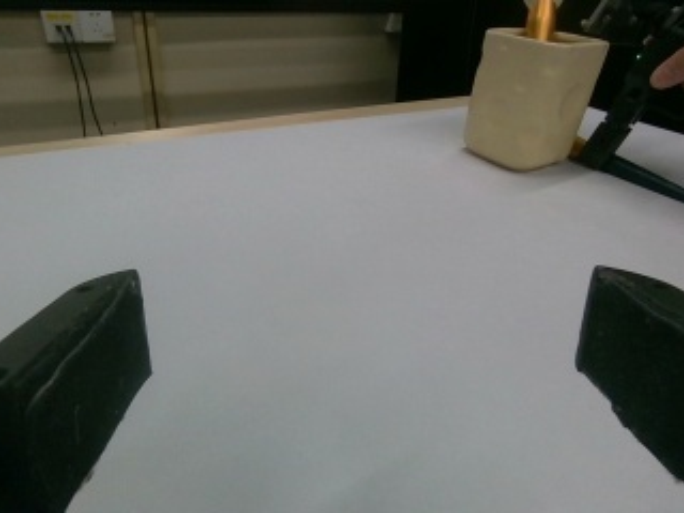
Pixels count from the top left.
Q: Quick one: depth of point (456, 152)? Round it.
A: 46 centimetres.
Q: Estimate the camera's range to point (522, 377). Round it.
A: 21 centimetres.
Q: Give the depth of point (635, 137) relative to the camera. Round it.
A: 54 centimetres.
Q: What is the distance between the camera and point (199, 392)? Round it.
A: 19 centimetres.
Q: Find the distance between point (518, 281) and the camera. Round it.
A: 28 centimetres.
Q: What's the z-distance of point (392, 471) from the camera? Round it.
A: 17 centimetres.
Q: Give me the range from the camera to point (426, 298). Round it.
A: 26 centimetres.
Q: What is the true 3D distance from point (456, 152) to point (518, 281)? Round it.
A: 21 centimetres.
